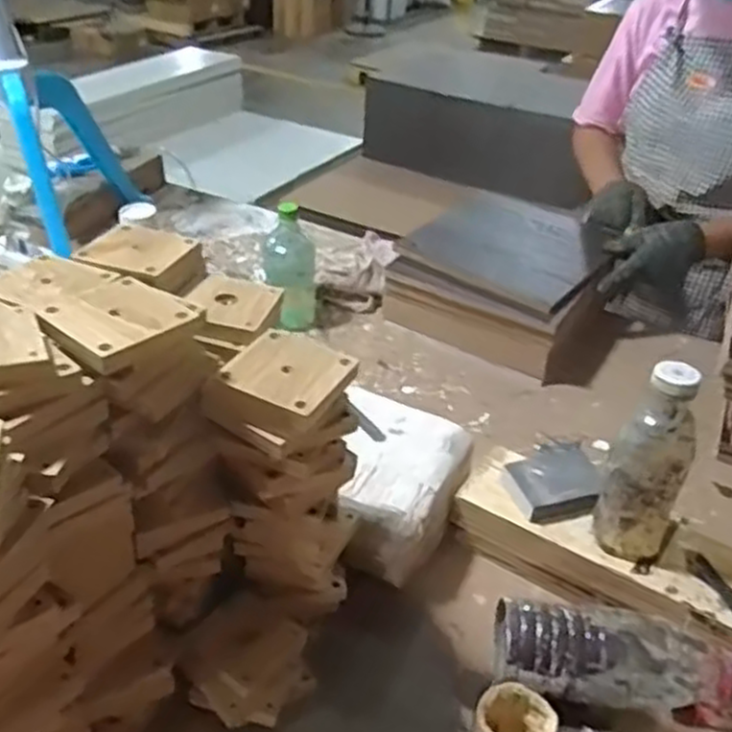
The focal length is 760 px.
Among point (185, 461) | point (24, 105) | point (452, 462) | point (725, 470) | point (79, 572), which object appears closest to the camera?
point (79, 572)

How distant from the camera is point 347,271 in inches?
51.04

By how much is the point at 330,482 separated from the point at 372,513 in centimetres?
16.4

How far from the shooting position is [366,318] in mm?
1280

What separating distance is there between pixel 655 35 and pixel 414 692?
1.147 meters

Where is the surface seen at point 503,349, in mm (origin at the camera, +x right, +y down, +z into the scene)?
(209, -24, 1180)

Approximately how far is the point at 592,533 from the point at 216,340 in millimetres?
462

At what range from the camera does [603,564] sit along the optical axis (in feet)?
2.602

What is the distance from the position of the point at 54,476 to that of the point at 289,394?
16.8cm

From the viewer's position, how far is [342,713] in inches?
27.65

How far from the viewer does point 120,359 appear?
49.6 centimetres

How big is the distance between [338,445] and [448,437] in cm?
29.4

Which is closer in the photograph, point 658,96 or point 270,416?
point 270,416

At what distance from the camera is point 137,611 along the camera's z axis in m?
0.615

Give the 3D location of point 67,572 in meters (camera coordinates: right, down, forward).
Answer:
(-0.201, 0.139, 0.499)

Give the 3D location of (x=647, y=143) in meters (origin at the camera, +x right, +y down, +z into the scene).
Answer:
(0.481, -0.382, 1.346)

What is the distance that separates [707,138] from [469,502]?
0.788 metres

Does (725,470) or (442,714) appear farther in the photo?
(725,470)

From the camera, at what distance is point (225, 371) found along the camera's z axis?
56.0 cm

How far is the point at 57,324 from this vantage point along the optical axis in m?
0.516

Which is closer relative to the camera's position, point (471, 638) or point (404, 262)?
point (471, 638)

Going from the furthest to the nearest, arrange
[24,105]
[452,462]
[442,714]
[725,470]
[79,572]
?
[24,105] → [725,470] → [452,462] → [442,714] → [79,572]

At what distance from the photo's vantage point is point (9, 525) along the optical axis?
1.416 ft
